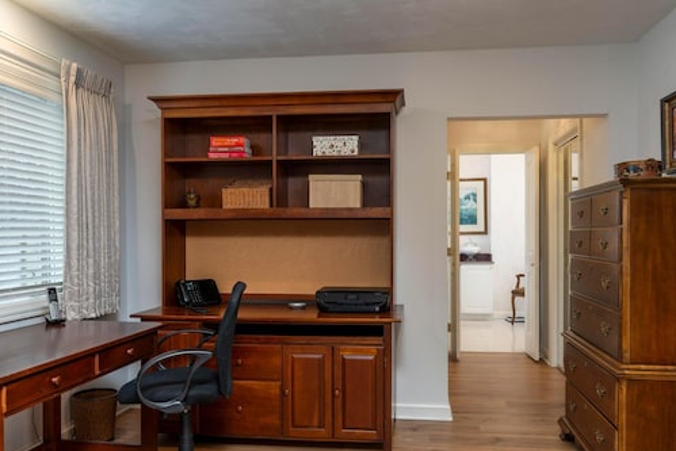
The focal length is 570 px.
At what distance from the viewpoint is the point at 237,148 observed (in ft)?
12.3

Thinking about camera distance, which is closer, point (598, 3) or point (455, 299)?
point (598, 3)

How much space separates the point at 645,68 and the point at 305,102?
2134 millimetres

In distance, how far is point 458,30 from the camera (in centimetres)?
353

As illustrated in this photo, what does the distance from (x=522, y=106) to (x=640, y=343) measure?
6.05 ft

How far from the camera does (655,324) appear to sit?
2.61 m

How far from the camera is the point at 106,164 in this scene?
3.69 meters

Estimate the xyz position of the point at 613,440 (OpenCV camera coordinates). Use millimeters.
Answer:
(1262, 991, 2643)

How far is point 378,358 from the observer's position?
128 inches

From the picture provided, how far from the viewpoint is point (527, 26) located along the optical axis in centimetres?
348

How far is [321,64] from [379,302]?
5.68 feet

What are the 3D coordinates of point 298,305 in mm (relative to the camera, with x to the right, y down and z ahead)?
(-259, 524, 3715)

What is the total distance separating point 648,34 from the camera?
3.63 m

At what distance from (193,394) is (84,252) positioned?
1.37 meters

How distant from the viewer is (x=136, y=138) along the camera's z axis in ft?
13.6

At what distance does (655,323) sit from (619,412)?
433 millimetres

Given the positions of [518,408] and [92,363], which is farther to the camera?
[518,408]

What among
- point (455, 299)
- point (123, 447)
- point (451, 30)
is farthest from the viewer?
point (455, 299)

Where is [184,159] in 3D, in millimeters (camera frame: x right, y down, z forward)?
(-1011, -437, 3747)

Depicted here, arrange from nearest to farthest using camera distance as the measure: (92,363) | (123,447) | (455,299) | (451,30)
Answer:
1. (92,363)
2. (123,447)
3. (451,30)
4. (455,299)

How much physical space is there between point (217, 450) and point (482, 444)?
1586 millimetres

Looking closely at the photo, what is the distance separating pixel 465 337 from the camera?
7006 millimetres

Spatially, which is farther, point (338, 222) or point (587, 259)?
point (338, 222)
